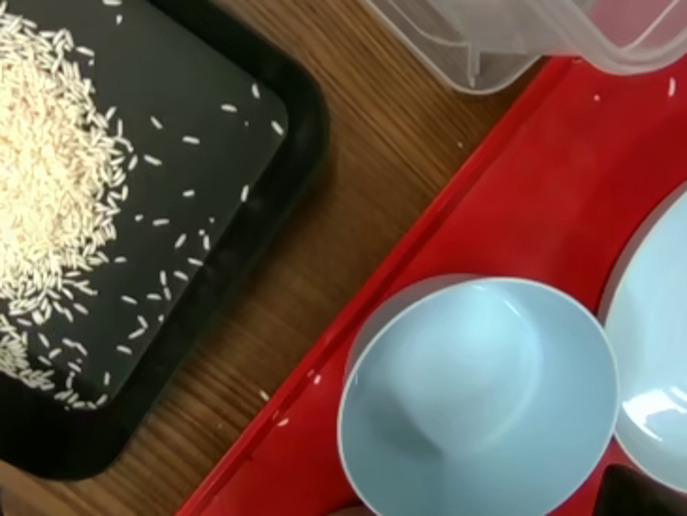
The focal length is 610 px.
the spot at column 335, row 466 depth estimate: 29.7 cm.
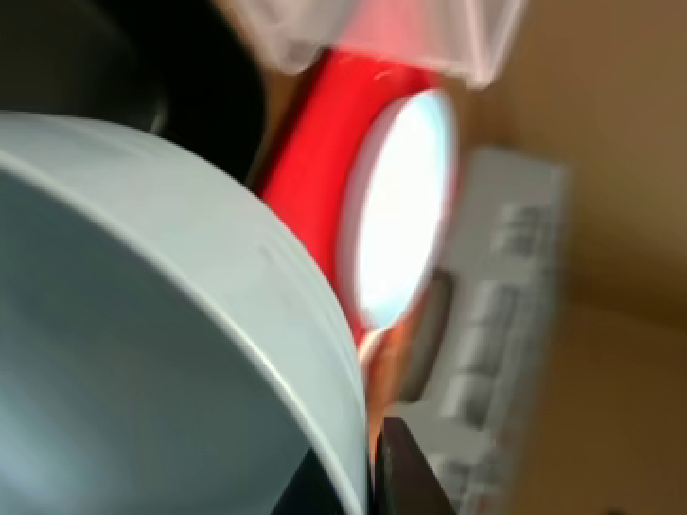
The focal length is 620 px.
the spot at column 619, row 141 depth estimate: 76.5 cm.
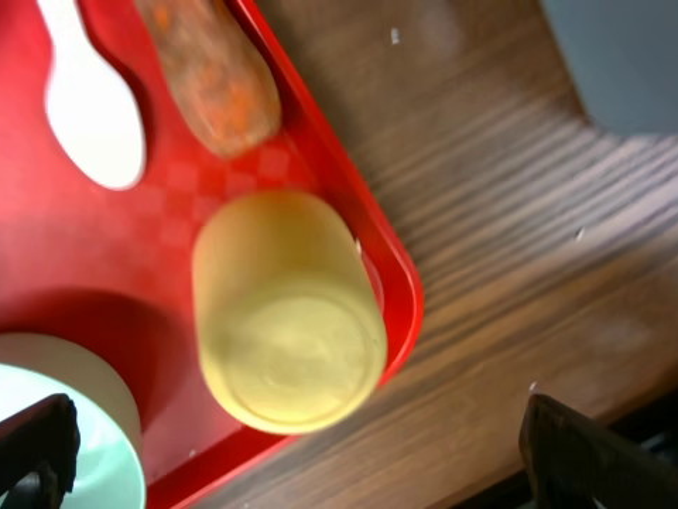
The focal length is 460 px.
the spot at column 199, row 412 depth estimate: 23.0 cm.
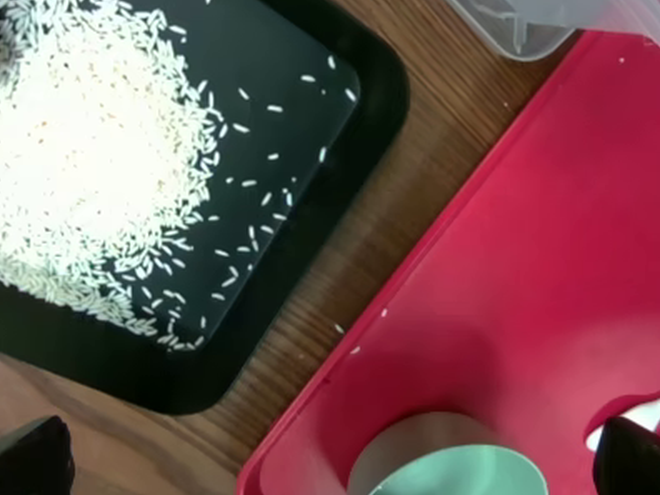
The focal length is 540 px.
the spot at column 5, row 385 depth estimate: 26.8 cm.
